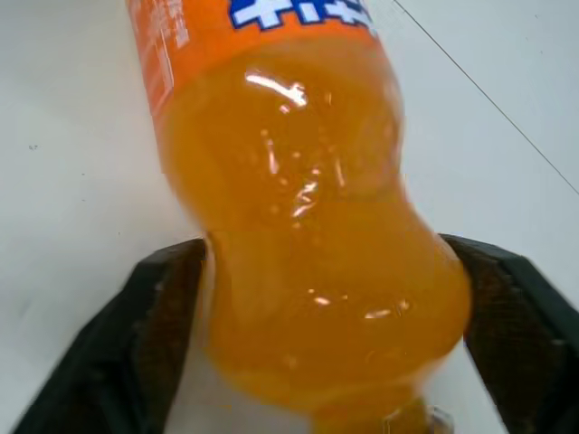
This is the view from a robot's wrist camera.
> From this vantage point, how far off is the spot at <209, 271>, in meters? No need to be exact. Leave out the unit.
0.09
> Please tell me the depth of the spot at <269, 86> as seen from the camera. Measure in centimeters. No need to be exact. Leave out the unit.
7
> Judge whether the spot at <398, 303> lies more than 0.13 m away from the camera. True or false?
False
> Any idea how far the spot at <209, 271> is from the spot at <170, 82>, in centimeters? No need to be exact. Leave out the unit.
5
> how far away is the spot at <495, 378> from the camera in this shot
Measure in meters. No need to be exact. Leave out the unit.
0.07
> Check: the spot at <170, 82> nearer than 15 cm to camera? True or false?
True
